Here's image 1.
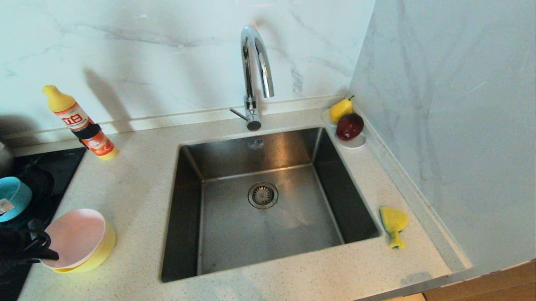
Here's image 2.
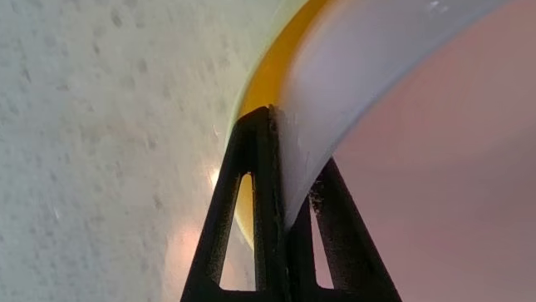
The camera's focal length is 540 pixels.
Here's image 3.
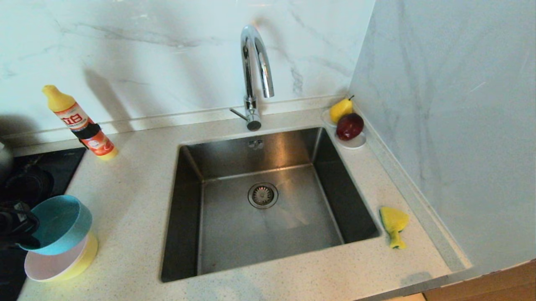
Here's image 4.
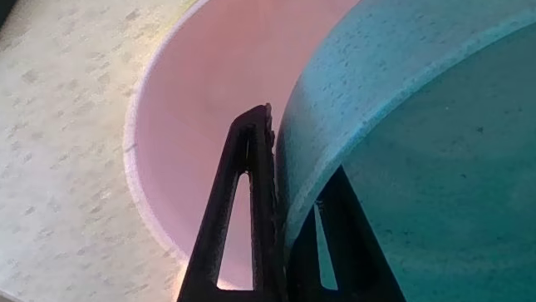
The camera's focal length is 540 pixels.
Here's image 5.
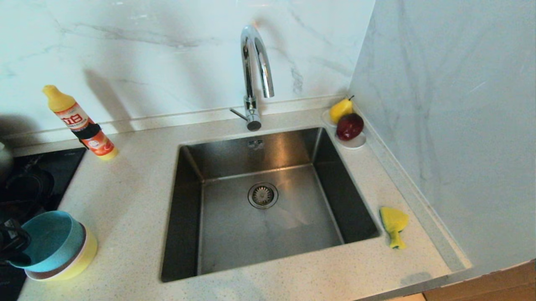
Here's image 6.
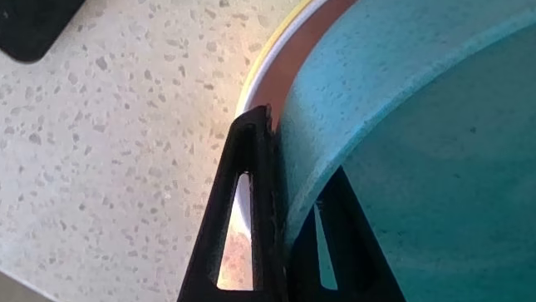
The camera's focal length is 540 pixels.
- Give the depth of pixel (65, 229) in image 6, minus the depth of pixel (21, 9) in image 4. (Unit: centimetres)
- 4.1cm
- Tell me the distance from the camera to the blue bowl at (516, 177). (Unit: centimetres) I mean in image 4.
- 16.3cm
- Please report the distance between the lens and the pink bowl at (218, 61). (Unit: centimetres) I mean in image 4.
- 19.1cm
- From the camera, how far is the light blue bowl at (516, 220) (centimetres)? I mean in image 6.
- 16.6cm
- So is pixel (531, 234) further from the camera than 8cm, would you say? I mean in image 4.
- yes
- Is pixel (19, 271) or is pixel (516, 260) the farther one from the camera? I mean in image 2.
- pixel (19, 271)
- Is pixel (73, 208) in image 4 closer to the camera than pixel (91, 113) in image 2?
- no
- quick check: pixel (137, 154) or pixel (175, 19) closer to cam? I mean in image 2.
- pixel (175, 19)
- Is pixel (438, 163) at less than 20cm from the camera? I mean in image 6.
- yes
